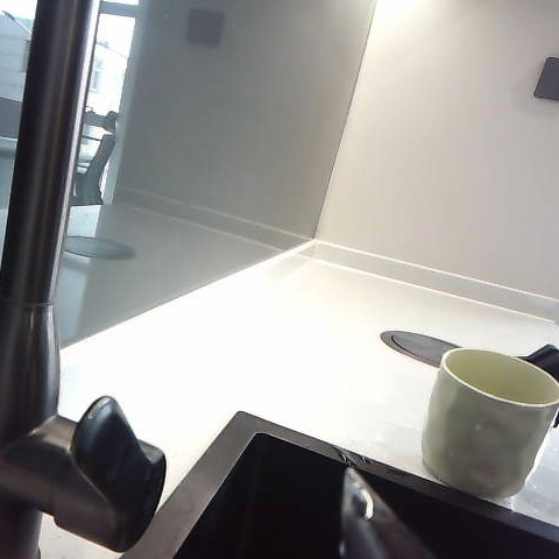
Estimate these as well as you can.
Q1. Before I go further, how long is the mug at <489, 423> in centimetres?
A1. Approximately 12.3cm.

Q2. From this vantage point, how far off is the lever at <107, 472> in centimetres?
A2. Approximately 17.4cm.

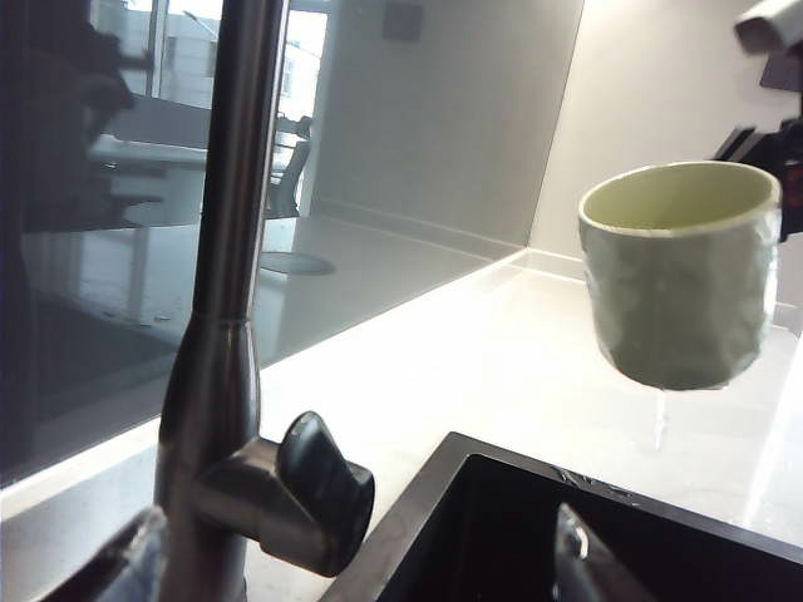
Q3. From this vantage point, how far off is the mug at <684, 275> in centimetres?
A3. Approximately 26.4cm.

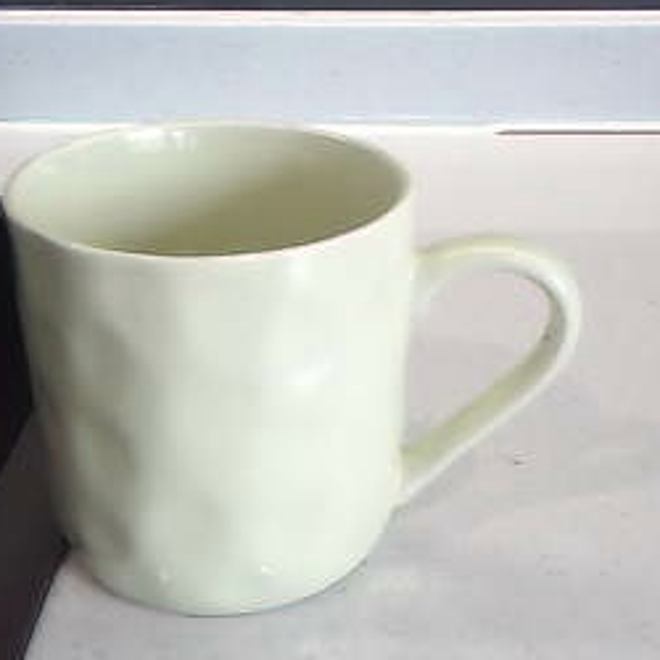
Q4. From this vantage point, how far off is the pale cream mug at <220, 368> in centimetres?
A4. Approximately 24.4cm.

